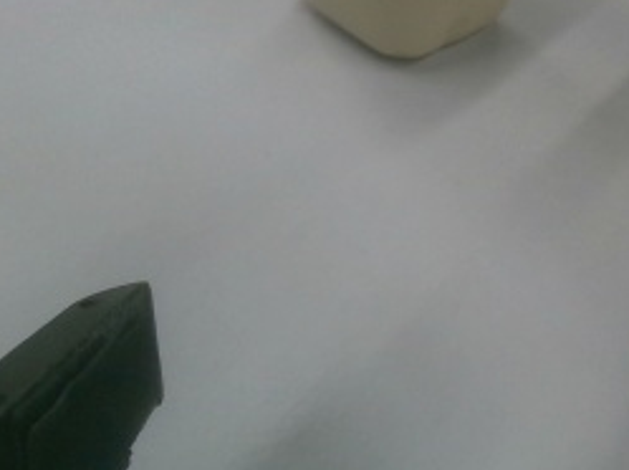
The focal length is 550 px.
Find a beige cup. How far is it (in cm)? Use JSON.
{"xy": [410, 11], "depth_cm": 21.1}
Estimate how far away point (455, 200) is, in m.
0.193
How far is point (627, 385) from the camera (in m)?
0.157
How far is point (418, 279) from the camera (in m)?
0.173
